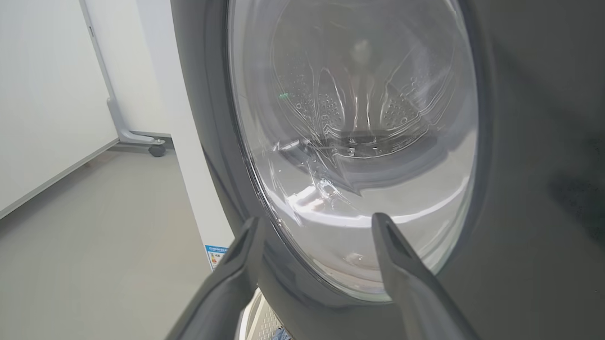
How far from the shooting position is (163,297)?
621 millimetres

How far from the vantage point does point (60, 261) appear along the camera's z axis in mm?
706

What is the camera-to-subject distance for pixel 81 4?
3.154 ft

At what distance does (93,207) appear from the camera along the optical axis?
902mm

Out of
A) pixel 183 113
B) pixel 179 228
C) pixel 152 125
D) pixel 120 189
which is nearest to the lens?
pixel 183 113

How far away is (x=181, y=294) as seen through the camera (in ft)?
2.056

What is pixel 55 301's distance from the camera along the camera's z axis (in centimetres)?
60.2

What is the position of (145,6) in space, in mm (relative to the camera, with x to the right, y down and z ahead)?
(-195, -204, 359)

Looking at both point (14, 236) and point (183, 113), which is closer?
point (183, 113)

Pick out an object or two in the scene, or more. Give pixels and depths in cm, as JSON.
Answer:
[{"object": "washing machine", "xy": [188, 161], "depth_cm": 48.1}]

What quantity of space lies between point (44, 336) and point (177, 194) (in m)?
0.519

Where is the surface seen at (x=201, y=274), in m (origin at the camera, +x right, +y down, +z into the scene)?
(-0.251, 0.260, 0.675)

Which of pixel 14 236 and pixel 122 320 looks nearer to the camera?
pixel 122 320

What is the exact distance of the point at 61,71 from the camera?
3.034 feet

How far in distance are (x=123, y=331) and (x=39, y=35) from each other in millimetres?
903

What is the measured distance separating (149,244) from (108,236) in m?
0.136

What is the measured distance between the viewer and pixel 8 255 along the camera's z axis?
2.336 ft

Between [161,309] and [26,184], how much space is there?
644 millimetres
